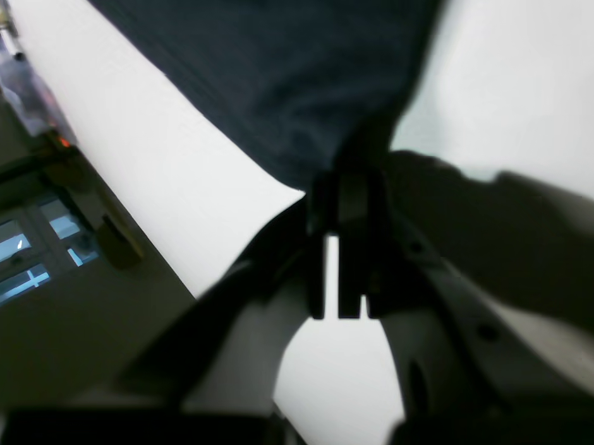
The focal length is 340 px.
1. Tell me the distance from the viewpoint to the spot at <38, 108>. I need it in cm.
Roughly 76 centimetres from the viewpoint.
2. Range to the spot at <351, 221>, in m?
I'd say 0.09 metres.
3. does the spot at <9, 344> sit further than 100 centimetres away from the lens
yep
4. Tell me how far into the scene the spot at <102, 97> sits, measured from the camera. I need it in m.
Its depth is about 0.39 metres.
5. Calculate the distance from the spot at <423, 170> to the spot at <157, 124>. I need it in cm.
That's roughly 26 centimetres.
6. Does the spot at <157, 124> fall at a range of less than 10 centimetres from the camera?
nope
